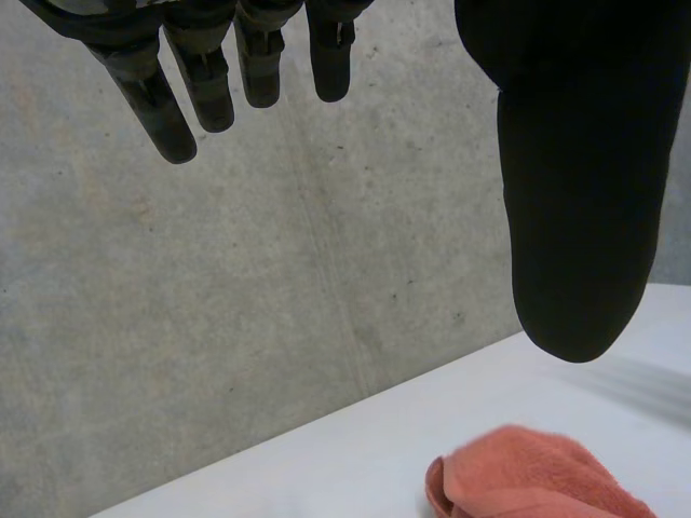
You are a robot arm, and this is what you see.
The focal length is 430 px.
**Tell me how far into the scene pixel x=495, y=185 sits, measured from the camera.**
0.804 m.

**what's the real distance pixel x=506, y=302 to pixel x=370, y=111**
0.441 m.

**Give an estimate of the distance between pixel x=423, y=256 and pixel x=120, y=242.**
0.492 m.

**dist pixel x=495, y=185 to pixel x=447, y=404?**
0.416 m.

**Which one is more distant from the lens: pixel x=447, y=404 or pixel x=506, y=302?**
Pixel x=506, y=302.

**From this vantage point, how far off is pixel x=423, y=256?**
0.762 m.

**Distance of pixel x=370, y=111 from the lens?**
0.723 m.

